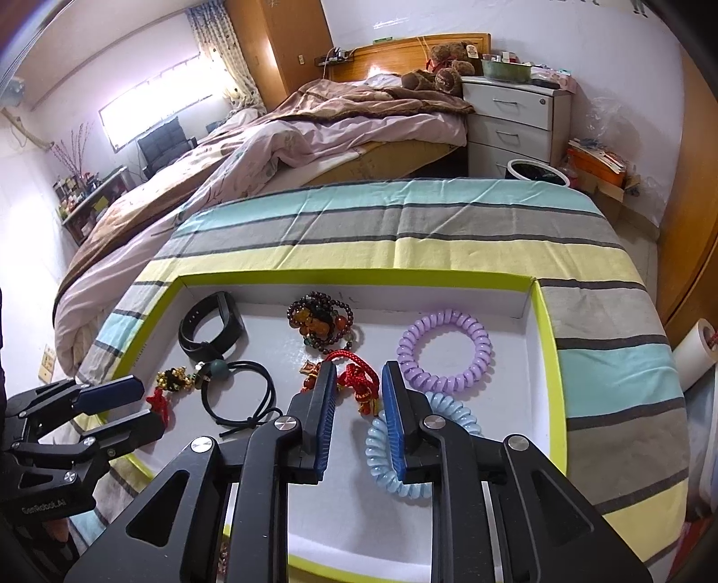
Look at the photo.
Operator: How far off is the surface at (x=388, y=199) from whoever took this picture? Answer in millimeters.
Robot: About 274 millimeters from the camera.
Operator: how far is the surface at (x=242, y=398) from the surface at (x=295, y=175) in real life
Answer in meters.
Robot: Somewhere around 0.725 meters.
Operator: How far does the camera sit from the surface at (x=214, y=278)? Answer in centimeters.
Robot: Around 20.4 centimeters.
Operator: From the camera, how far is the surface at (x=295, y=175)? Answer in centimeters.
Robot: 73.1 centimeters from the camera.
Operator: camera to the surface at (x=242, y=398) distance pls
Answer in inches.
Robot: 6.1 inches or so.
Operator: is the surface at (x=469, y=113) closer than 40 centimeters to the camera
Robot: nope
